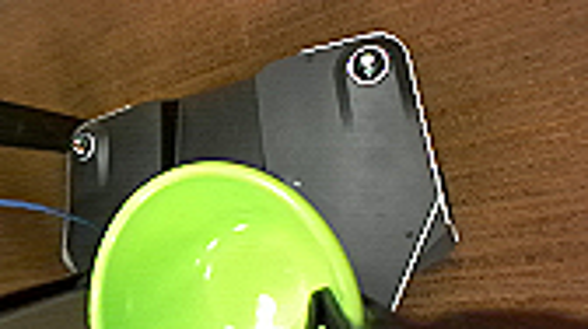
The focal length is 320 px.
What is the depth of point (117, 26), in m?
0.901
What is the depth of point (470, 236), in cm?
47.5
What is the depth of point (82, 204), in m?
0.596
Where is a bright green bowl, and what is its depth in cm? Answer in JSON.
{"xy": [211, 253], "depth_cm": 17.0}
